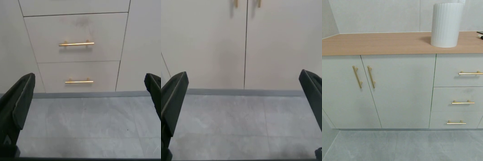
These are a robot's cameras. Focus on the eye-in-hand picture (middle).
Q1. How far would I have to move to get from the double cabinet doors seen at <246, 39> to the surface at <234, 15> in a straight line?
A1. 0.111m

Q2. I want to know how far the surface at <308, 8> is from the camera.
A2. 0.568m

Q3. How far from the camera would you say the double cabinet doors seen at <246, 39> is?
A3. 0.647m

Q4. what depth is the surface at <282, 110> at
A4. 0.913m

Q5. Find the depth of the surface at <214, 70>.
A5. 0.762m

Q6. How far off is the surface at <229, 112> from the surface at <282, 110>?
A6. 0.317m

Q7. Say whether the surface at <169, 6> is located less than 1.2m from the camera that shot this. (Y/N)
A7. Y

